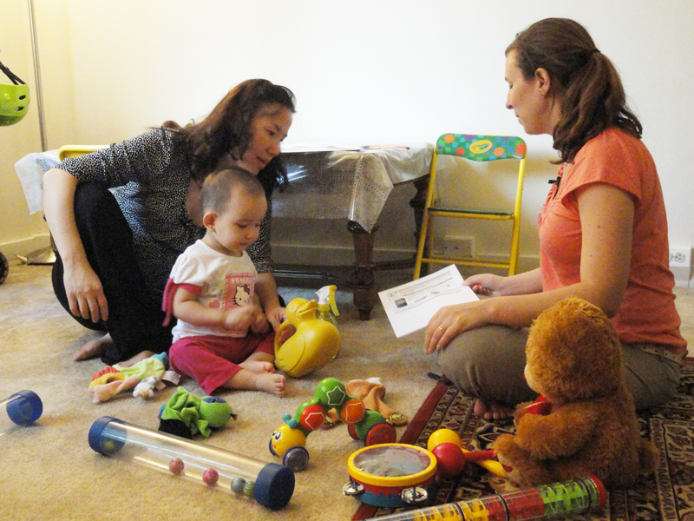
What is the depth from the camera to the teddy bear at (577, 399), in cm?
82.4
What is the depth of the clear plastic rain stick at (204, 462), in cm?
93.4
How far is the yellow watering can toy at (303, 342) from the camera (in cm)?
136.2
